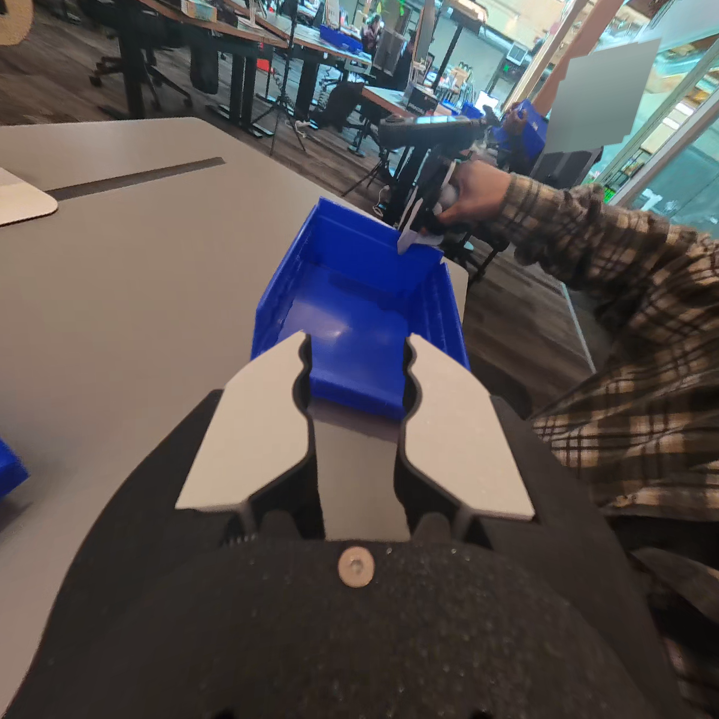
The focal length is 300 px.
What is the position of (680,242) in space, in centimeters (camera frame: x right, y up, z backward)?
(38.7, 14.1, -36.4)

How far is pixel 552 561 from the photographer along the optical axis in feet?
0.178

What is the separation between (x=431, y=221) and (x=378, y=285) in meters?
0.142

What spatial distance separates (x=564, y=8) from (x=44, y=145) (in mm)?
6678

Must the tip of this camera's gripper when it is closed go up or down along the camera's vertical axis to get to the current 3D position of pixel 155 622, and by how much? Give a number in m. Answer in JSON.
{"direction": "down", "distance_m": 0.047}

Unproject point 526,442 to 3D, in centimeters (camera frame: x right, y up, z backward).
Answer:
(4.3, -2.1, -7.7)

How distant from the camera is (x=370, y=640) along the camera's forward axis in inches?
1.65

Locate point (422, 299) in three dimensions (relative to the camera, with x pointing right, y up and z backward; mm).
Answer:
(104, 99, -496)

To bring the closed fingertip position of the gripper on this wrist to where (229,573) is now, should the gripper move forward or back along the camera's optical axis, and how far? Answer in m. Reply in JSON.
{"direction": "back", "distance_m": 0.095}

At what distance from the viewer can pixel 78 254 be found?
344mm

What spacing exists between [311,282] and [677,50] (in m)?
6.357

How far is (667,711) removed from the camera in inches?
1.56

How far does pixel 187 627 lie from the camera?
1.68 inches

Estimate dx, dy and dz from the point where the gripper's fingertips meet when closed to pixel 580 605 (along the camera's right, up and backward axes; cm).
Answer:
(3.7, -5.0, 9.5)

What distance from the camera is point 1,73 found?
1872mm

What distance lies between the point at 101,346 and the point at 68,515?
0.152 meters

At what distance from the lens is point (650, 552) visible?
0.781 feet

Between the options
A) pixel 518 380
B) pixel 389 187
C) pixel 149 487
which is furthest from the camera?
pixel 389 187

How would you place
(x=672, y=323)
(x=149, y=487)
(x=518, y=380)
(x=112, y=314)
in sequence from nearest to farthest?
(x=149, y=487) < (x=112, y=314) < (x=672, y=323) < (x=518, y=380)

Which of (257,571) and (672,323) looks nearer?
(257,571)

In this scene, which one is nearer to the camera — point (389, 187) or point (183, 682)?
point (183, 682)

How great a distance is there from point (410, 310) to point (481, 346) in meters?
1.615

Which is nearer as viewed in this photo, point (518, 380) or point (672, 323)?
point (672, 323)

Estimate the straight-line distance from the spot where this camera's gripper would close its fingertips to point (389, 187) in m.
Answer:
3.425

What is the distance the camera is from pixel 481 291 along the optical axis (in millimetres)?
2507

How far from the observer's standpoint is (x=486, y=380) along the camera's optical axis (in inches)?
69.24

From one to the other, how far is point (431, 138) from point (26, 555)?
1.723ft
